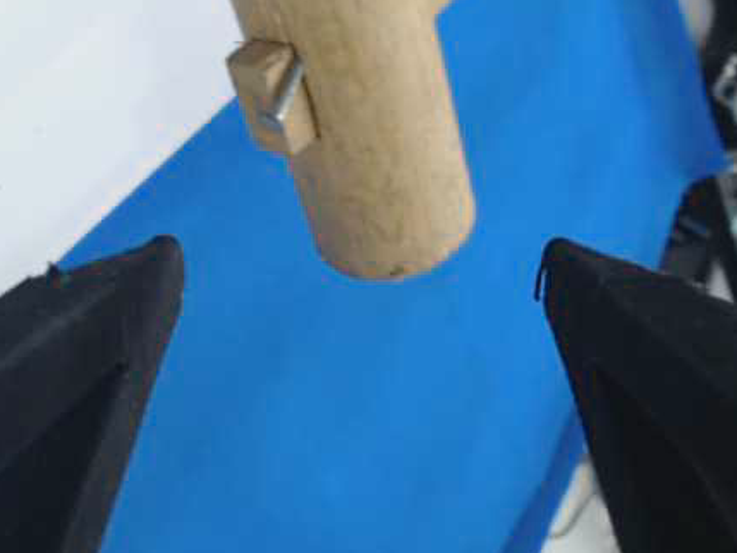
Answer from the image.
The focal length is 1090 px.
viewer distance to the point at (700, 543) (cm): 13
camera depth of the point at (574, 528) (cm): 61
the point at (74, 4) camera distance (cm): 35
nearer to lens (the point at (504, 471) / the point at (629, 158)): point at (504, 471)
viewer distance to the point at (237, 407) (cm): 40
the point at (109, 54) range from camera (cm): 36
